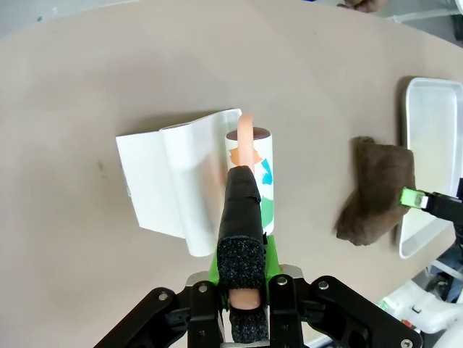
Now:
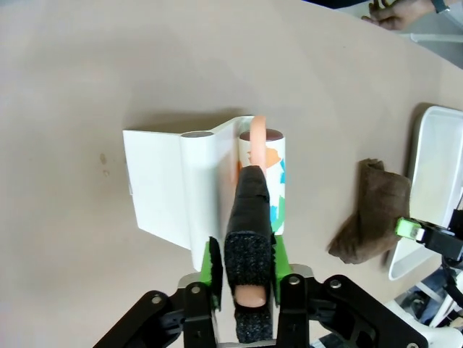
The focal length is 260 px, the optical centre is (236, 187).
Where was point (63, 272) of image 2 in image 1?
[75, 280]
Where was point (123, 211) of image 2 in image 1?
[124, 213]
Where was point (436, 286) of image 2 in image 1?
[457, 265]
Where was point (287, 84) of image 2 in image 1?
[263, 75]
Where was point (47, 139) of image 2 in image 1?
[48, 154]
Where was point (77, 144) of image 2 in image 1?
[75, 155]
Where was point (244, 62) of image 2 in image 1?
[219, 61]
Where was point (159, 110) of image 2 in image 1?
[146, 115]
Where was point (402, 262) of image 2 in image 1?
[415, 238]
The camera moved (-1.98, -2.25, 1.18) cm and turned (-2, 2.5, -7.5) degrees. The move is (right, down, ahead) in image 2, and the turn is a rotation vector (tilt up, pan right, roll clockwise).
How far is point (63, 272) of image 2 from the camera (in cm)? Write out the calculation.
In image 1: (75, 280)
Lens distortion: too large to triangulate
Depth ~ 24.6 cm
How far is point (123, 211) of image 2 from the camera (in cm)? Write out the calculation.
In image 1: (124, 213)
Lens distortion: too large to triangulate
Depth ~ 25.1 cm
